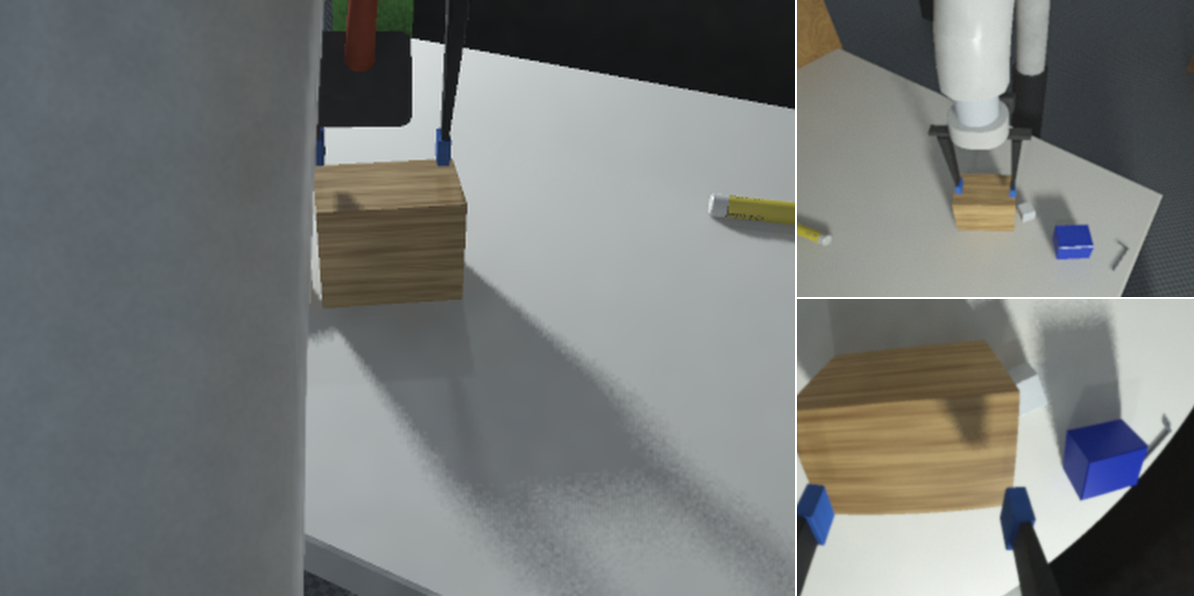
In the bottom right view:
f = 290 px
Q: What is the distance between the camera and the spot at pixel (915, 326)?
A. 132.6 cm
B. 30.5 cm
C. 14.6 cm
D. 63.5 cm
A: C
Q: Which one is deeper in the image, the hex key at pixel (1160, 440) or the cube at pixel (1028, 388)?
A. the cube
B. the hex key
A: B
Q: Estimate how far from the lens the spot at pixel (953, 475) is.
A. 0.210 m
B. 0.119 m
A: B
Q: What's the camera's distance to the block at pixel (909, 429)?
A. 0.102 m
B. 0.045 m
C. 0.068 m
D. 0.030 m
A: A
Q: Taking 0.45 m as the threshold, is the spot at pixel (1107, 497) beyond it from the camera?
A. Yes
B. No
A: B
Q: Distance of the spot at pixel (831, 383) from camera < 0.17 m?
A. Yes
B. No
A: A
